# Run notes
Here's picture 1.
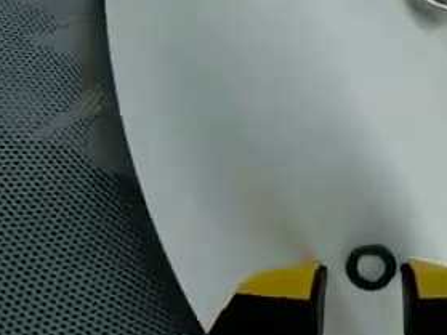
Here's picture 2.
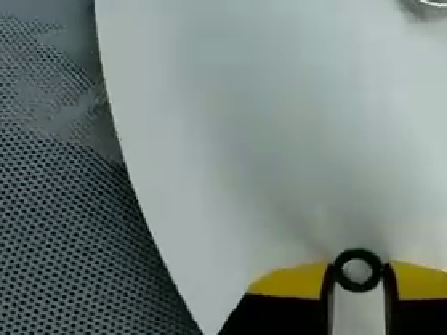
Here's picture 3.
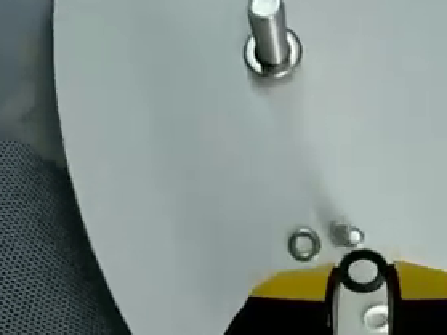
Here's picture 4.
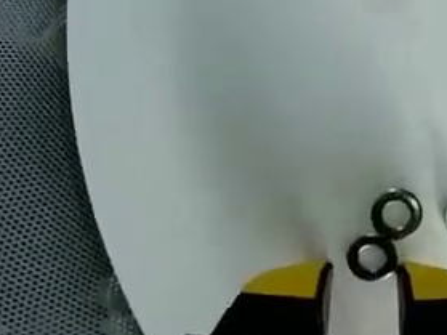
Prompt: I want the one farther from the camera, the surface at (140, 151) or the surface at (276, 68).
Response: surface at (140, 151)

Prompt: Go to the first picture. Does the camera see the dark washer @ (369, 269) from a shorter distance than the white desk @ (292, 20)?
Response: Yes

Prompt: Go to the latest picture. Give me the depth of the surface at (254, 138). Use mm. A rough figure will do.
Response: 130

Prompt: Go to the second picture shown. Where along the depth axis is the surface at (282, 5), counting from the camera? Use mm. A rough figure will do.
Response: 138

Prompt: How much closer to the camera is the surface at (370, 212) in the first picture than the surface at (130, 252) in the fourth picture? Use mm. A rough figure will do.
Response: 37

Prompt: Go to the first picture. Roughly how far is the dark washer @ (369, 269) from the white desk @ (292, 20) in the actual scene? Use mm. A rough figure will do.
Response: 115

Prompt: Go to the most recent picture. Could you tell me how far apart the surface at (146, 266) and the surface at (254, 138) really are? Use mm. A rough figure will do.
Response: 80

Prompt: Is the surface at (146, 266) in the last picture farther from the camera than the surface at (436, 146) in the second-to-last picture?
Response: No

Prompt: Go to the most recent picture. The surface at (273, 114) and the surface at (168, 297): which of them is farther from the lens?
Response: surface at (168, 297)

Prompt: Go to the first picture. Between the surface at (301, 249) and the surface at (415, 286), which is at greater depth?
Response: surface at (301, 249)

